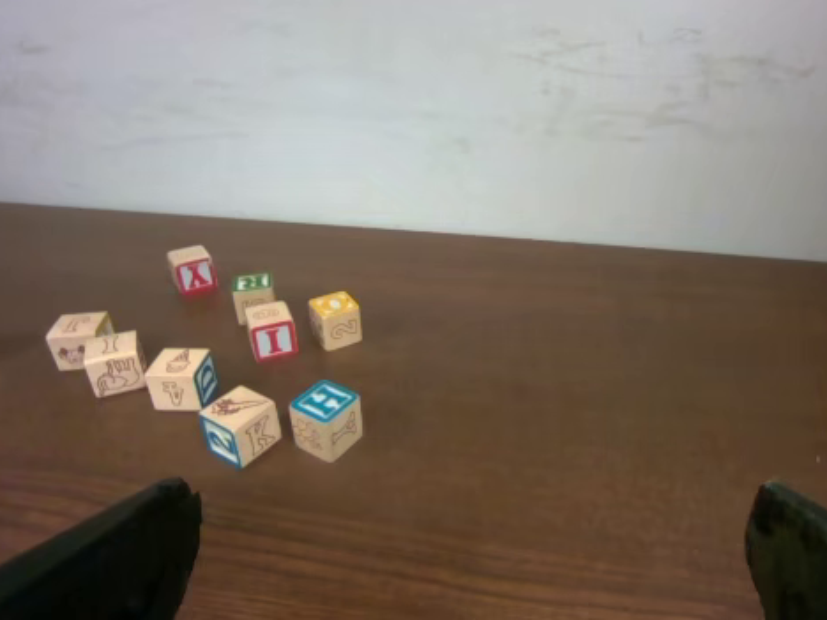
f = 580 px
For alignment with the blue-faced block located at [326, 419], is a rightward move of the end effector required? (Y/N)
N.
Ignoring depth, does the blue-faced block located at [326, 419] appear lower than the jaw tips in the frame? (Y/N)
N.
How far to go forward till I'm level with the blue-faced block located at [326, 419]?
19.2 centimeters.
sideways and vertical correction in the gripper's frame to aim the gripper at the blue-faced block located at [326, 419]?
8.2 centimeters left, 12.3 centimeters down.
